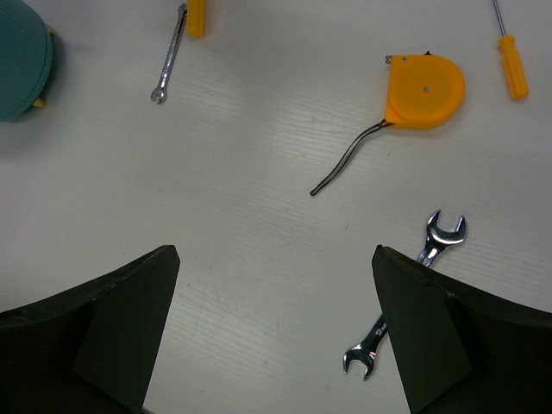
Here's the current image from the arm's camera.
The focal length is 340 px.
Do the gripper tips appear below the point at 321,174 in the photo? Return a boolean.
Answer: True
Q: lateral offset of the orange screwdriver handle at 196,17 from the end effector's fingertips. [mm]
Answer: 77 mm left
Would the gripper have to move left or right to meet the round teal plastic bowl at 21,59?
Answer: Left
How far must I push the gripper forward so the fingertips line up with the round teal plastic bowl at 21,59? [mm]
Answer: 250 mm
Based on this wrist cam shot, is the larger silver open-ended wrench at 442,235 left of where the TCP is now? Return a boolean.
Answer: False
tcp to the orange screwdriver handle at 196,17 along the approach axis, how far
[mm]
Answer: 271 mm
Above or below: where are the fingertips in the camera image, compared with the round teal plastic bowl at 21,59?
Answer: Below
